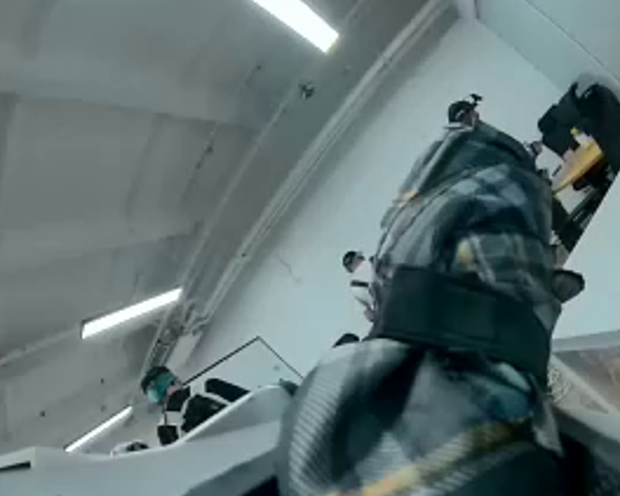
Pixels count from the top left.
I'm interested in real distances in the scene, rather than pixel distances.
How far are point <313, 236> and point <243, 41> from each other? No need to be exact. Tell me briefly.
Answer: My estimate is 2.3 m.
Depth estimate for point <529, 135>, please. No need to be exact. Tell me briefly.
Answer: Depth: 2.9 m.
Guess how far point <243, 41> is from the lens. No need to be exact. Tell me briefly.
Answer: It's about 3.3 m away.
What's the distance from my viewpoint to point <320, 19>? No need to be exact. Tell me briefly.
Answer: The depth is 2.4 m.
Point <294, 337> — depth? No need to be exact. Tell me briefly.
Answer: Maybe 4.8 m.
How far is point <313, 236> from me, looking through this camera? No need to be exact. Tell me briefly.
Answer: Around 4.5 m.
